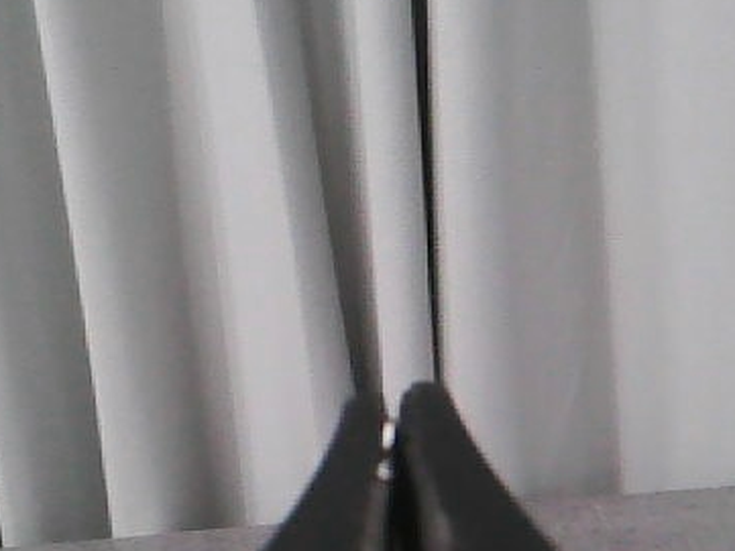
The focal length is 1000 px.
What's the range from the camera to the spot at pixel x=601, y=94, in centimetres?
67.2 centimetres
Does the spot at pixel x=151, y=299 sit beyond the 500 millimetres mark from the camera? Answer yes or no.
yes
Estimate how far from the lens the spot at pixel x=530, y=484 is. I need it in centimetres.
70.1 centimetres
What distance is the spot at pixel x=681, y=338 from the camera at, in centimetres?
68.6 centimetres
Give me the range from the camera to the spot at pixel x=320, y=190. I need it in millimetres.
682 millimetres
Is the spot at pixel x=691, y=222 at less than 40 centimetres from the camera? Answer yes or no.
no
